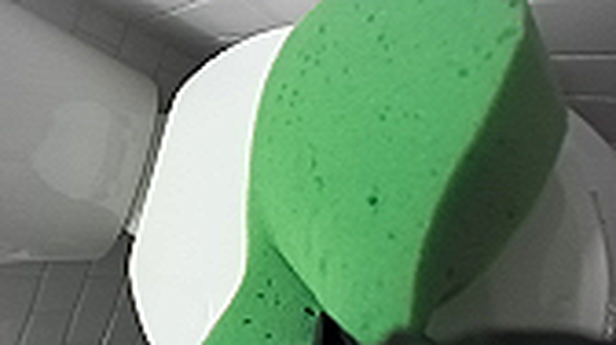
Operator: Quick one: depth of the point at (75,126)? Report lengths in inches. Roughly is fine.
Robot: 17 inches
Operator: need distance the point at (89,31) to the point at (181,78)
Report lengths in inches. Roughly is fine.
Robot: 7 inches
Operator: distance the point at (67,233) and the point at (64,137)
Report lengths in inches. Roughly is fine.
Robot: 5 inches
